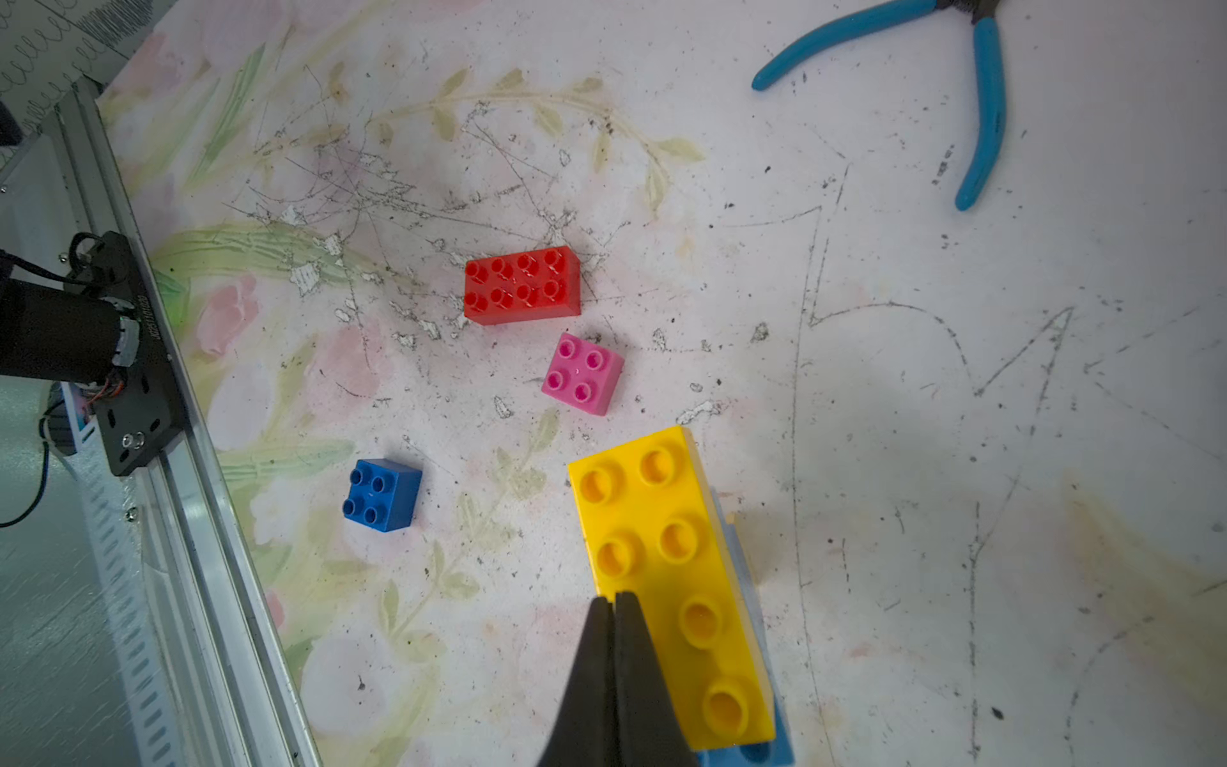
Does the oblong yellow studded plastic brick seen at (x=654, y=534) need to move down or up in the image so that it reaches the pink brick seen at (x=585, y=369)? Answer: up
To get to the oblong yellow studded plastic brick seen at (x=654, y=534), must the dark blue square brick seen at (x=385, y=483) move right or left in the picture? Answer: right
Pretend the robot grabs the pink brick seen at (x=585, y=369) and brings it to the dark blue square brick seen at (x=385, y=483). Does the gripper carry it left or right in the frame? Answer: left
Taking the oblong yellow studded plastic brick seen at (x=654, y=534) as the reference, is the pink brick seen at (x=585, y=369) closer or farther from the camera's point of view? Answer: farther
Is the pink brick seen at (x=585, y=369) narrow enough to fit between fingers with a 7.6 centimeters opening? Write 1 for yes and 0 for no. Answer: 1
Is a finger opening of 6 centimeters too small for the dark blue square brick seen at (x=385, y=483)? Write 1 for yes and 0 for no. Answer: 0
